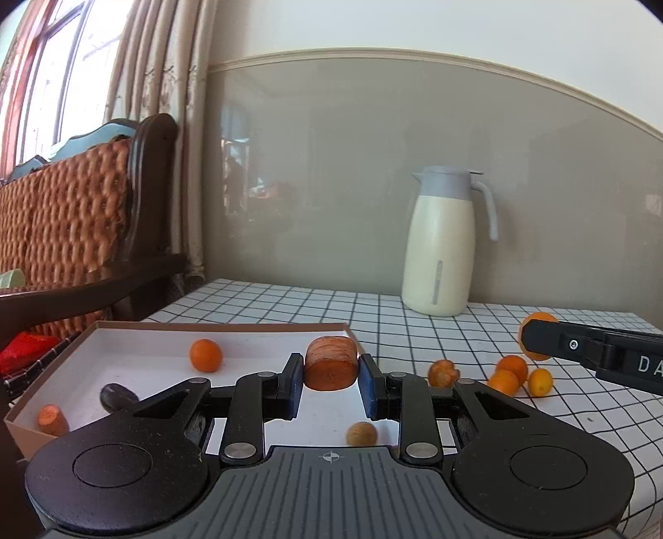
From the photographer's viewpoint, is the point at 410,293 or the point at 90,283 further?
the point at 410,293

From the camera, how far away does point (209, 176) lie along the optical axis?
68.7 centimetres

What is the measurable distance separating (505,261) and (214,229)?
697mm

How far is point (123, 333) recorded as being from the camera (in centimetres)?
32.3

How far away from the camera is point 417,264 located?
0.54m

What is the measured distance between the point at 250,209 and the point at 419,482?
708mm

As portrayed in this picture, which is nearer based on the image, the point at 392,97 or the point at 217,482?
the point at 217,482

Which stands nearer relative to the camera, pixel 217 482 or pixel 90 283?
pixel 217 482

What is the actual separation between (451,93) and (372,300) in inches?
19.57

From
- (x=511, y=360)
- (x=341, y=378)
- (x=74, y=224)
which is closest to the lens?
(x=341, y=378)

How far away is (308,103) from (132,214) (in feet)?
1.50

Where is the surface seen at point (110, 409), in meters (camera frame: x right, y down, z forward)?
(-0.193, 0.108, 0.205)

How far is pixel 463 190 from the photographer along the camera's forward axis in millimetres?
496

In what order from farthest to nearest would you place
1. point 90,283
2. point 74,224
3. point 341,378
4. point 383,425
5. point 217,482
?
point 74,224
point 90,283
point 383,425
point 341,378
point 217,482

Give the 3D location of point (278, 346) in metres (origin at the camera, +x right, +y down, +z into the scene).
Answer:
(-0.064, 0.072, 0.365)

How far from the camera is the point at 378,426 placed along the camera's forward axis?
0.26 m

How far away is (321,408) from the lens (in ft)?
0.94

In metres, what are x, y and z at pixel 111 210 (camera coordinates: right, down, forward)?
(-0.468, -0.163, 0.525)

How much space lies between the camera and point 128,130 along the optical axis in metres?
0.57

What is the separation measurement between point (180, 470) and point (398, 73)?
0.75 m

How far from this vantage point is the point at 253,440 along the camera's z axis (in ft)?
0.21

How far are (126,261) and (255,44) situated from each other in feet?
2.02

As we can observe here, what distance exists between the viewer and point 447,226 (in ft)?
1.66
